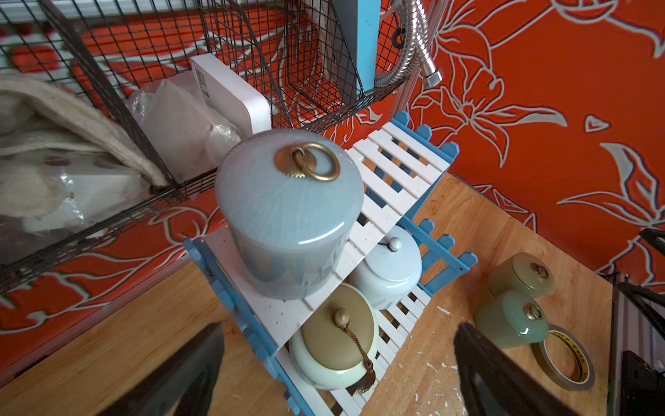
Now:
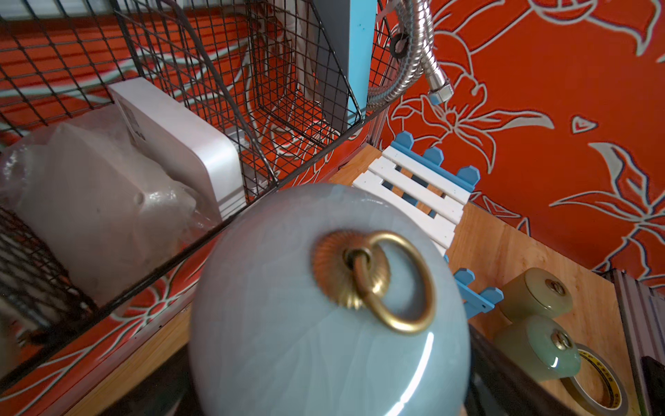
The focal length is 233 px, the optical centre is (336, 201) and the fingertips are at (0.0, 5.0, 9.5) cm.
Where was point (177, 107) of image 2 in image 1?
[233, 74]
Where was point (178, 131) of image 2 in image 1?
[233, 89]
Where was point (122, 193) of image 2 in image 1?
[200, 124]
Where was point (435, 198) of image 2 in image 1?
[418, 165]
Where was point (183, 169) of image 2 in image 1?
[234, 118]
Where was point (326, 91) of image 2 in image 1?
[339, 71]
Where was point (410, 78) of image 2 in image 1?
[406, 65]
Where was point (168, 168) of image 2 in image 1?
[225, 117]
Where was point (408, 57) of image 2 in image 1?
[404, 48]
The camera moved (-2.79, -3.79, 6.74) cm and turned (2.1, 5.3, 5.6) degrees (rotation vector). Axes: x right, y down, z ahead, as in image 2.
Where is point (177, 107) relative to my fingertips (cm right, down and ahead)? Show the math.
Same point in image 1: (233, 74)
Lens distortion: small, but non-square pixels can throw off triangulation
Depth by eye ~ 15.2 cm
Right of the camera ~ -10.4 cm
Down from the camera ~ -5.7 cm
From the fingertips = (right, down, depth) - fingertips = (-10.4, -5.7, 15.2) - (0.0, 5.0, 9.5) = (-10.4, -10.7, 5.7) cm
Would the fingertips close on that exact spot? no
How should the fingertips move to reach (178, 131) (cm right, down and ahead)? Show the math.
Same point in image 1: (233, 89)
Lens distortion: small, but non-square pixels can throw off triangulation
Depth by eye ~ 13.9 cm
Right of the camera ~ -9.5 cm
Down from the camera ~ -3.9 cm
From the fingertips = (right, down, depth) - fingertips = (-9.5, -3.9, 13.9) - (0.0, 5.0, 9.5) = (-9.5, -8.9, 4.4) cm
Would the fingertips close on that exact spot? no
